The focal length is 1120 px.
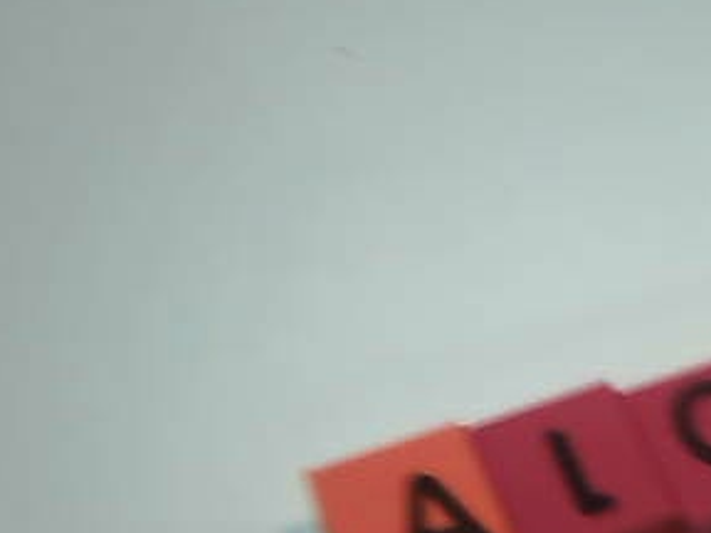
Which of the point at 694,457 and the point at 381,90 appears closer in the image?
the point at 694,457

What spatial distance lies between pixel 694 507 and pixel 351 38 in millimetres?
290

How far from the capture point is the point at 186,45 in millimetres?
533

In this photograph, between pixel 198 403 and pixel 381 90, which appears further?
pixel 381 90

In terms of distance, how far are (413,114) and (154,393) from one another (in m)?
0.169

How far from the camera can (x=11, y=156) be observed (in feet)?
1.639

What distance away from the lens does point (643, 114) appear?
49.6 cm

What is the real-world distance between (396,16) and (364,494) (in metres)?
0.274

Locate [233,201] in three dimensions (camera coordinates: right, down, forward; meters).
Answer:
(-0.049, -0.026, 0.479)

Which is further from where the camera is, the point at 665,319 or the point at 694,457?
the point at 665,319

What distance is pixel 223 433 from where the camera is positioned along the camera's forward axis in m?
0.415

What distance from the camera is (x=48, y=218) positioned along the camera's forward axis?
479mm

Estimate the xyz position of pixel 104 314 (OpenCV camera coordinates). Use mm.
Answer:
(-94, 19, 449)

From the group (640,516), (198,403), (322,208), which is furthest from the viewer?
(322,208)

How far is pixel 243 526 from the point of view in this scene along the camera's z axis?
0.392m

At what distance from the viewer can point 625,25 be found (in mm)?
529

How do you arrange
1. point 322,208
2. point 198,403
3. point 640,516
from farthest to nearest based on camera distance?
point 322,208 → point 198,403 → point 640,516

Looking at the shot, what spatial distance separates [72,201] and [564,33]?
230mm

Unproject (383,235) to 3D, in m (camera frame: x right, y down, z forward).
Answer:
(0.012, -0.013, 0.464)

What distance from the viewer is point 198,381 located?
42.9 centimetres

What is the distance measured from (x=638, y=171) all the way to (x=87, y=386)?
0.238m

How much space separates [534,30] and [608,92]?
0.051 meters

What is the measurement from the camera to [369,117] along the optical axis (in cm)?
50.3
